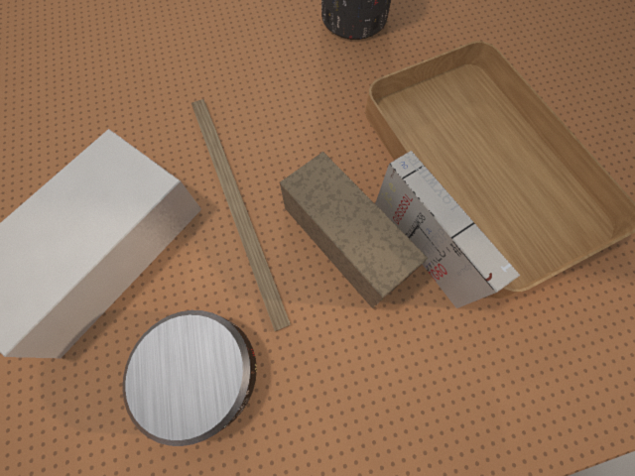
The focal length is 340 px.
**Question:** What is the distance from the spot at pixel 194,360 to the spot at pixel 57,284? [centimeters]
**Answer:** 10.6

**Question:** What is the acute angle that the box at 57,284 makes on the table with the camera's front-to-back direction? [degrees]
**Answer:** 37

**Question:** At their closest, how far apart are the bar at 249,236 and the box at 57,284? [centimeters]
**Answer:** 2.3

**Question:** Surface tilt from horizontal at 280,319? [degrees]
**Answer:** 0

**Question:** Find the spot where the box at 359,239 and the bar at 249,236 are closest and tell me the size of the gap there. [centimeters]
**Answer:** 3.2

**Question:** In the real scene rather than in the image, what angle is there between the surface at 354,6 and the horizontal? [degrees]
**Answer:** 90

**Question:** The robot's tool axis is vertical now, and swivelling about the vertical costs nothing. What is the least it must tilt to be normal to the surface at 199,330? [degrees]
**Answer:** 0

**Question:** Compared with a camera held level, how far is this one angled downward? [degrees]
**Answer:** 70

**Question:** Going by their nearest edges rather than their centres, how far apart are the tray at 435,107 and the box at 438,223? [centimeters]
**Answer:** 0.6

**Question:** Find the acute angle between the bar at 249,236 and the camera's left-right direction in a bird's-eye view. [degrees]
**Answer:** 67

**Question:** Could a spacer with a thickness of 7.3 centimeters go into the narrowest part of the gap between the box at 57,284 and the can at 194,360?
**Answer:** No

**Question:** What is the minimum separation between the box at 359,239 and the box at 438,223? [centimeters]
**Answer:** 1.3

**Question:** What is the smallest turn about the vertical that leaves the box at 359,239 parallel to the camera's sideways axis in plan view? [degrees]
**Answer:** 50

